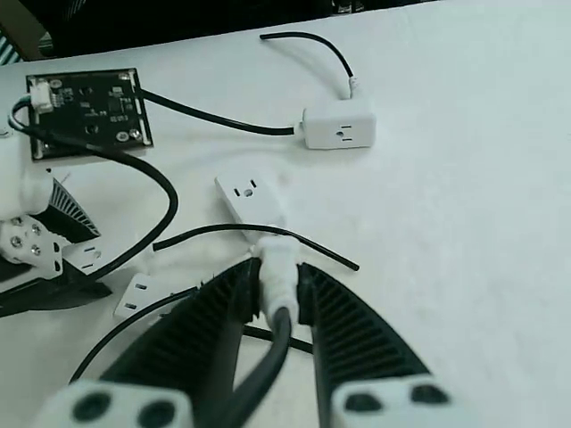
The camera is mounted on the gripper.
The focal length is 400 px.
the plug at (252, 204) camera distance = 10 inches
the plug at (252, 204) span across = 1 inch
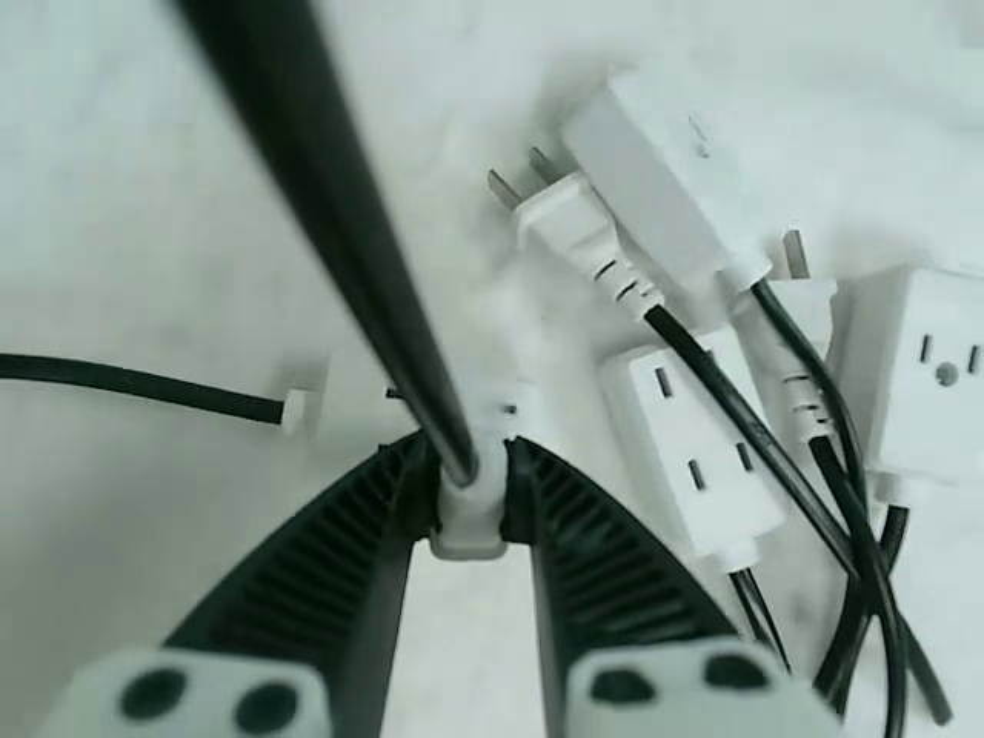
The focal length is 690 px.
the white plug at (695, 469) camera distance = 6 inches
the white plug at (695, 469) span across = 1 inch
